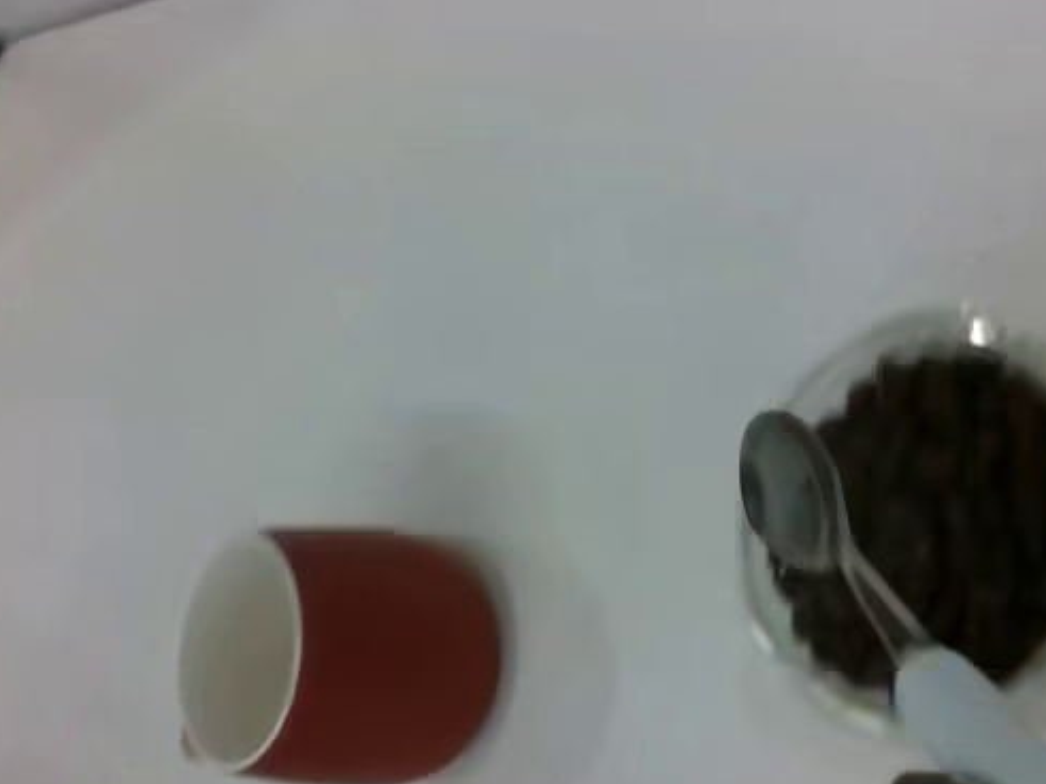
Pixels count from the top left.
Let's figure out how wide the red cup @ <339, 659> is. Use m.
0.112 metres
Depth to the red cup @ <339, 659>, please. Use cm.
41.0 centimetres
